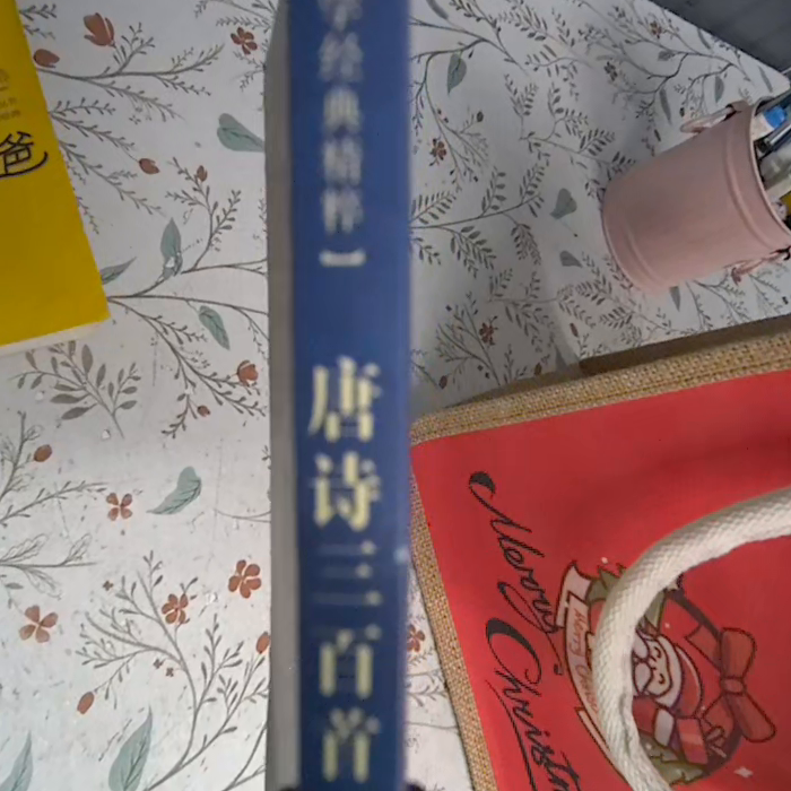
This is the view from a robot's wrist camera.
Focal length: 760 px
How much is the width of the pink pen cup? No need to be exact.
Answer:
0.11 m.
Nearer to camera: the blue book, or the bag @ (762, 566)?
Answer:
The blue book.
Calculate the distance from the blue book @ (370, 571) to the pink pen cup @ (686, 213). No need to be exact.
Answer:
0.53 m.
